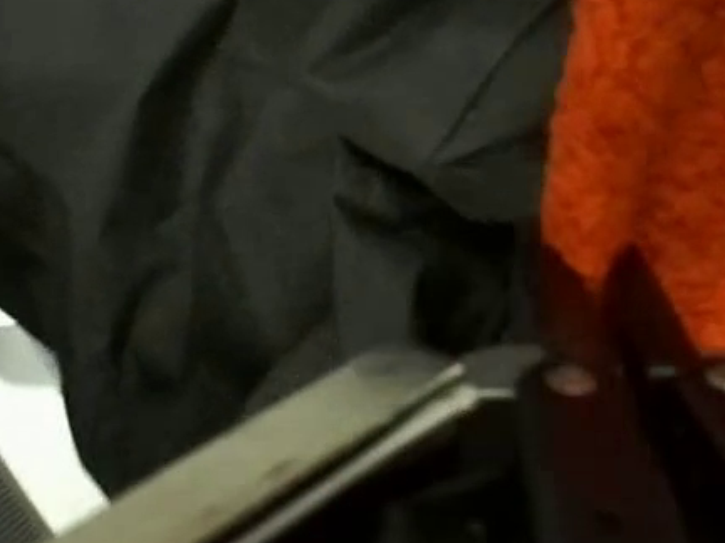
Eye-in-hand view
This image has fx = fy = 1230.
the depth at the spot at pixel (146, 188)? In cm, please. 31.3 centimeters.
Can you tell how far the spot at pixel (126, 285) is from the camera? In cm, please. 32.5 centimeters from the camera.
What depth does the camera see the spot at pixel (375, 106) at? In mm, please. I'd estimate 210 millimeters.
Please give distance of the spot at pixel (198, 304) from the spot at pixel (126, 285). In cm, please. Roughly 2.1 centimeters.
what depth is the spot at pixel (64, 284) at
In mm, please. The camera is 334 millimeters from the spot at pixel (64, 284).
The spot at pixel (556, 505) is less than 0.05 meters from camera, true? Nope
